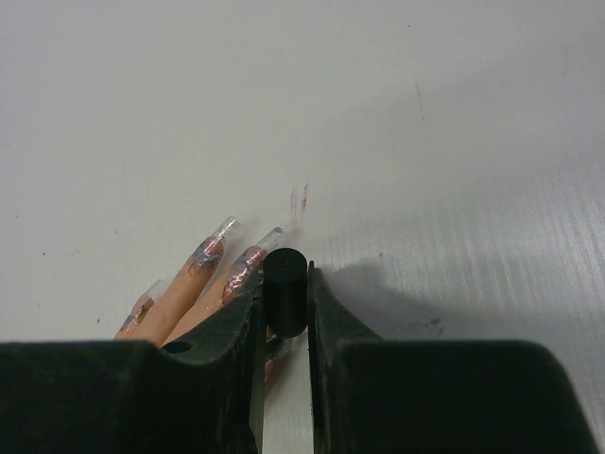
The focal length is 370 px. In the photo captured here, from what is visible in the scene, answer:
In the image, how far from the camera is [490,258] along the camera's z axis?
130 millimetres

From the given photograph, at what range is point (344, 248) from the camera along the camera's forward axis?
15.8 centimetres

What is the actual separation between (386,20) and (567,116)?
8.7 cm

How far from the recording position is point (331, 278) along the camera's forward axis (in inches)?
6.23

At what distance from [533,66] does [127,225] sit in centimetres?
22.4

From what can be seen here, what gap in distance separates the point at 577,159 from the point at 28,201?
358 millimetres

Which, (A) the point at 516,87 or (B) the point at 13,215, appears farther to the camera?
(B) the point at 13,215

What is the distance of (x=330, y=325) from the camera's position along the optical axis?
3.51 inches

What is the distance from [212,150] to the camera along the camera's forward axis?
0.205 meters

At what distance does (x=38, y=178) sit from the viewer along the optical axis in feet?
0.968

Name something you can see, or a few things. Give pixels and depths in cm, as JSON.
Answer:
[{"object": "small black cap", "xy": [285, 288], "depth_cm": 11.7}]

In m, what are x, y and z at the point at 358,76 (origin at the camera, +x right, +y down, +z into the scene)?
(0.024, -0.070, 0.168)

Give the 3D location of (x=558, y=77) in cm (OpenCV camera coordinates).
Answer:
(8.9, -5.4, 12.9)

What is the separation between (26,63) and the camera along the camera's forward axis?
33.9cm

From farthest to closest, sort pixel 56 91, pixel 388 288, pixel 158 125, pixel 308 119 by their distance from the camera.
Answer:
1. pixel 56 91
2. pixel 158 125
3. pixel 308 119
4. pixel 388 288

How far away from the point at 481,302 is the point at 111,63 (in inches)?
11.39

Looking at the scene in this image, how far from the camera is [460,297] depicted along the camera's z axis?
0.133 meters

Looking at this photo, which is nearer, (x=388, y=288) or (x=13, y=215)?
(x=388, y=288)
